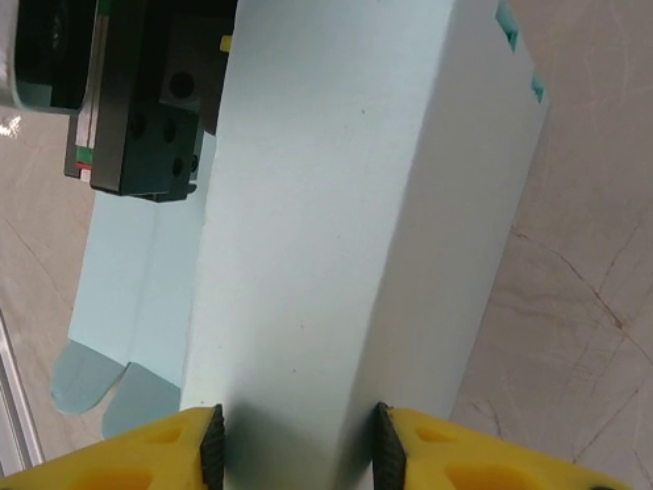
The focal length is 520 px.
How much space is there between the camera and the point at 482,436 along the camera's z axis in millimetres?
78

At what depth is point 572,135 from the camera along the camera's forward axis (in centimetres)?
15.5

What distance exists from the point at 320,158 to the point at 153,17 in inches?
2.29

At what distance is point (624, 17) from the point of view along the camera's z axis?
0.149 m

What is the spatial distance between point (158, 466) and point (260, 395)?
0.071ft

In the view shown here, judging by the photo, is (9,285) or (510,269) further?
(9,285)

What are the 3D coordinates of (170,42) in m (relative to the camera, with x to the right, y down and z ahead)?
(-0.035, -0.046, 0.114)

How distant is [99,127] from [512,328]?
0.429 ft

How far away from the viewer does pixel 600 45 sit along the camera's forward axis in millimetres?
151

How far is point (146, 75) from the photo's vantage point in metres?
0.111

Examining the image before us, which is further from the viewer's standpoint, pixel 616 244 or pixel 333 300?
pixel 616 244

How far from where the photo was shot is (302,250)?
0.082 meters

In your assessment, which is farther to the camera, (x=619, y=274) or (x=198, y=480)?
(x=619, y=274)

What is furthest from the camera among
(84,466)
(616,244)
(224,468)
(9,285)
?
(9,285)

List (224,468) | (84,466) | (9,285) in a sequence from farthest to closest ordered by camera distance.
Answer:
(9,285)
(224,468)
(84,466)

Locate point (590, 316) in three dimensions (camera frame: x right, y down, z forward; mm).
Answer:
(76, 21, 154)

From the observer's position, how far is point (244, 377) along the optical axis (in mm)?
87

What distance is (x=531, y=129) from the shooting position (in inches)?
5.60

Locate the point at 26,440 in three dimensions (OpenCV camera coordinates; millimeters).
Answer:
(-167, 109, 276)

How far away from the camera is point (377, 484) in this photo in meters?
0.091

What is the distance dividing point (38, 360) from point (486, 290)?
0.239 meters

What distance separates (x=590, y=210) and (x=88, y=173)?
0.137 metres
